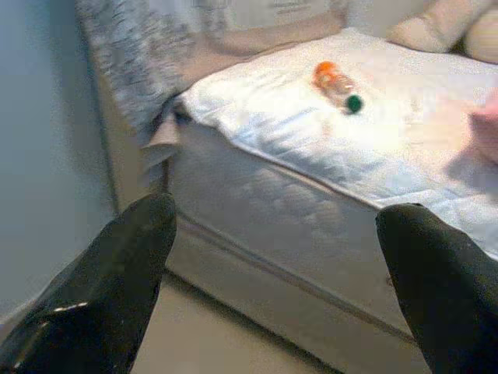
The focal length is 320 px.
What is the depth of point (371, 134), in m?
0.582
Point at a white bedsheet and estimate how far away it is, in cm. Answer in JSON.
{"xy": [403, 151], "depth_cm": 54.9}
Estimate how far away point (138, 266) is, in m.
0.070
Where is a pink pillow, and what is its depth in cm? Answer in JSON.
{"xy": [485, 117], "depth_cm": 44.1}
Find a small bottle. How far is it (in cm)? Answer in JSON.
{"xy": [336, 85], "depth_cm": 65.9}
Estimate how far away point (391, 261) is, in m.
0.094
